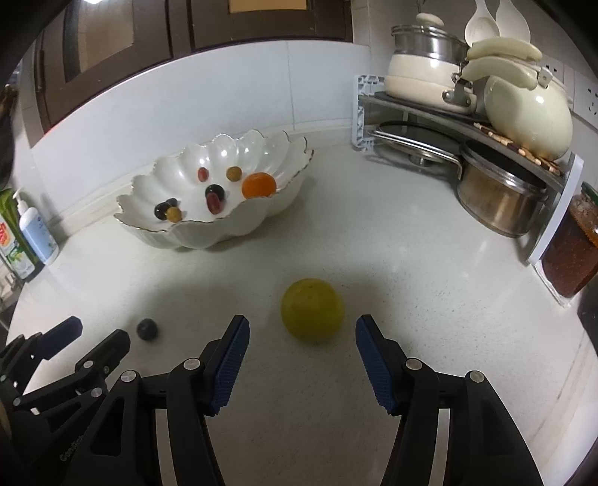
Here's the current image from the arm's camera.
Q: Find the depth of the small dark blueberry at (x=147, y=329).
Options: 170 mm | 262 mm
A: 170 mm
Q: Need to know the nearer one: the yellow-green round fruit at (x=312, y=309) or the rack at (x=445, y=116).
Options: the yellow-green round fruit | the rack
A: the yellow-green round fruit
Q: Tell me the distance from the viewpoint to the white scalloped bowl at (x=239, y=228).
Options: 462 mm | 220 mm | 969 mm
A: 220 mm
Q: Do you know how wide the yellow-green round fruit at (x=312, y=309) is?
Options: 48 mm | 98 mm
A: 48 mm
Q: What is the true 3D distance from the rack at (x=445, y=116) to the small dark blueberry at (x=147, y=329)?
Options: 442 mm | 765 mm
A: 442 mm
